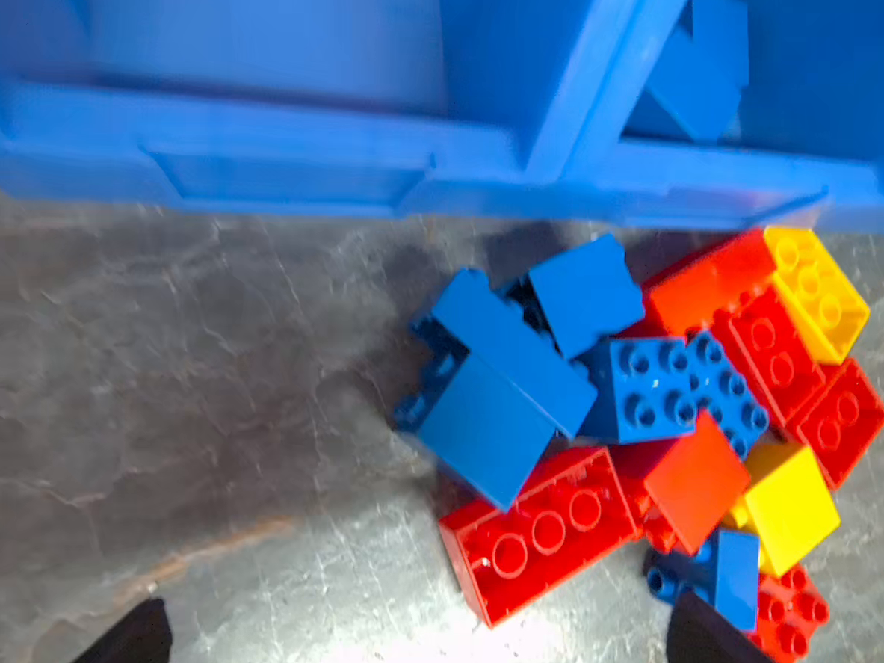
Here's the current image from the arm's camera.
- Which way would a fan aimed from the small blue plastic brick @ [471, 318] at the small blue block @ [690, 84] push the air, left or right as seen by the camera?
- Right
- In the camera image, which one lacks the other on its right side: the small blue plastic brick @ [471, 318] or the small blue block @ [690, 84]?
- The small blue block
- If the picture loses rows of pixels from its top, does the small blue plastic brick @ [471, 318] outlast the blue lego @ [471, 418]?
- No
